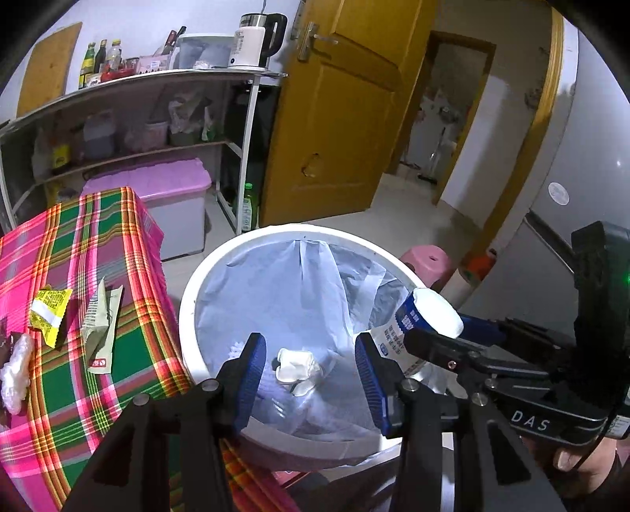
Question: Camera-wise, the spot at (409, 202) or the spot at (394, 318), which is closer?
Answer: the spot at (394, 318)

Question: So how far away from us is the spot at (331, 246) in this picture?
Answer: 29.4 centimetres

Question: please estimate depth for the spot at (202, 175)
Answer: 77.5 centimetres

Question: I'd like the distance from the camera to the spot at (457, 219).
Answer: 206.4 centimetres

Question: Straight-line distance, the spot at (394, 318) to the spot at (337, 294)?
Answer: 16.2 centimetres

